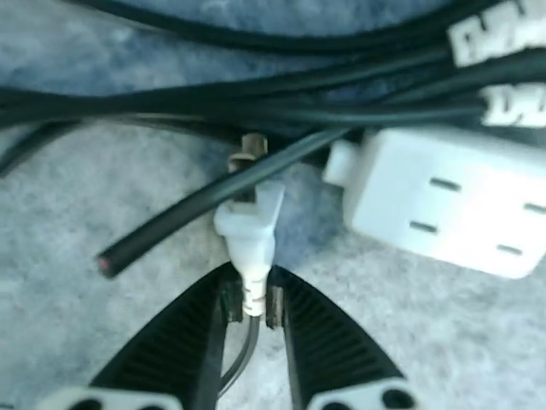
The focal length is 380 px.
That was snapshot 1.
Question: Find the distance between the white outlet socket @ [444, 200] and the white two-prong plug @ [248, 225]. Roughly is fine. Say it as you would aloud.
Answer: Five centimetres

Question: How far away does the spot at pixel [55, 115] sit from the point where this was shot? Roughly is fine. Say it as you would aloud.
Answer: Ten centimetres

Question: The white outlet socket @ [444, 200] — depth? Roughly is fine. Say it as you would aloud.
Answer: Nine centimetres

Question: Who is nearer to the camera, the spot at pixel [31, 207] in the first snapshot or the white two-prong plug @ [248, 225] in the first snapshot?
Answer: The white two-prong plug @ [248, 225] in the first snapshot

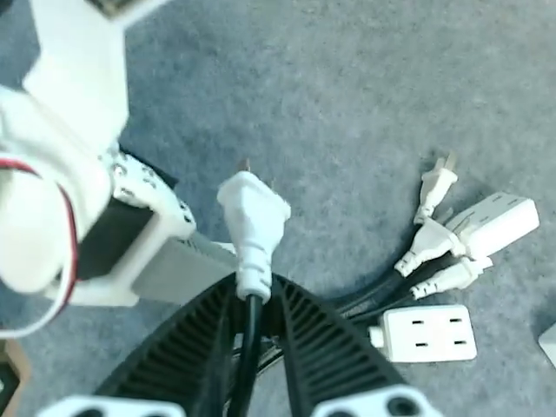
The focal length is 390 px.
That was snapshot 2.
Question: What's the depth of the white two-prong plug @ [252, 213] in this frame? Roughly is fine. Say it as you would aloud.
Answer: Thirteen centimetres

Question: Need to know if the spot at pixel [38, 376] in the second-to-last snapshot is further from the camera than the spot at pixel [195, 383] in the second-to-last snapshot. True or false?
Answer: True

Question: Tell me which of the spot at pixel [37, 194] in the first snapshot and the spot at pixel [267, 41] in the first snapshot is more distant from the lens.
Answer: The spot at pixel [37, 194] in the first snapshot

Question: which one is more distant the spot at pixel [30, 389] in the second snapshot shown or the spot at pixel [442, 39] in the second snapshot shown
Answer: The spot at pixel [442, 39] in the second snapshot shown

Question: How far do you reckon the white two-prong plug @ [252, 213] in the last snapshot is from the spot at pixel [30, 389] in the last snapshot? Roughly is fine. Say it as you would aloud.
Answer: Seventeen centimetres

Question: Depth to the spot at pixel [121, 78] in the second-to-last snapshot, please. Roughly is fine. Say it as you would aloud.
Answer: Ten centimetres

